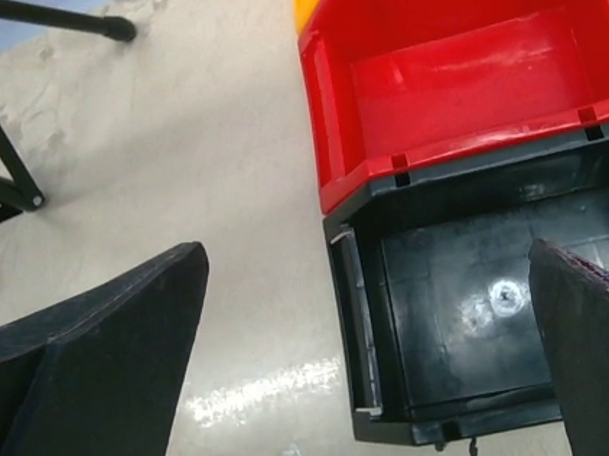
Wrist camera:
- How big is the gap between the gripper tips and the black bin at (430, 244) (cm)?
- It measures 19.0cm.
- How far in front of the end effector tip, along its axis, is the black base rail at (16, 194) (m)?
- 0.164m in the pointing direction.
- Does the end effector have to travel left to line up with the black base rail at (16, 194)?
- yes
